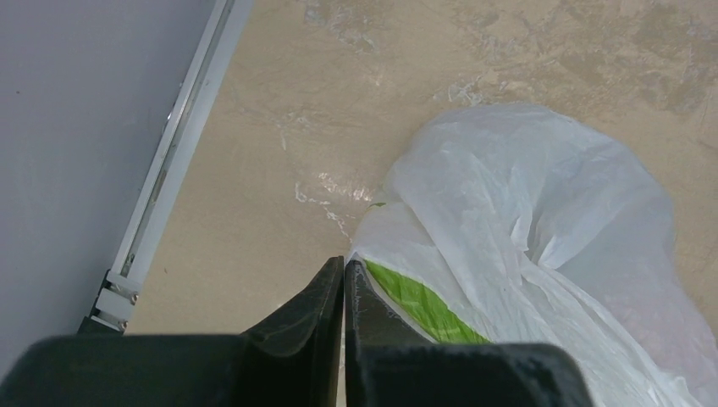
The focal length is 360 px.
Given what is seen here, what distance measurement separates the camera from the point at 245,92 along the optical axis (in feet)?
1.080

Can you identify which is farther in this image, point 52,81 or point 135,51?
point 135,51

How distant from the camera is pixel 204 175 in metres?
0.331

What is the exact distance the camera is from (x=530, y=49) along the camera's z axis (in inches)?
12.04

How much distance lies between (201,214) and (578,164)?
29.8 centimetres

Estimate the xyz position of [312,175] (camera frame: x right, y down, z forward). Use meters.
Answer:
(-0.046, -0.028, 0.321)

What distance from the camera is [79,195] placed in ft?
1.043

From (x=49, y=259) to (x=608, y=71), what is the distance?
505 millimetres

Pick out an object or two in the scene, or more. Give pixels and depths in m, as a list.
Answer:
- metal rail (169,162): 0.354 m

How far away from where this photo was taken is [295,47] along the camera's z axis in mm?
326

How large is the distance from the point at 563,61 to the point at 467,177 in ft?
0.655

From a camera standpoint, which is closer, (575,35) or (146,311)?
(575,35)

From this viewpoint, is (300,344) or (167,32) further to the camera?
(167,32)

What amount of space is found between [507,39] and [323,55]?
0.522ft

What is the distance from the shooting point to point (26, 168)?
0.268 m

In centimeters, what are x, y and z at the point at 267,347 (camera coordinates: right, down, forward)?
(-1.7, 2.5, 6.5)

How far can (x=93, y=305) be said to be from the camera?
36.1 cm

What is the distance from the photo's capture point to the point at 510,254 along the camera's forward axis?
0.539ft
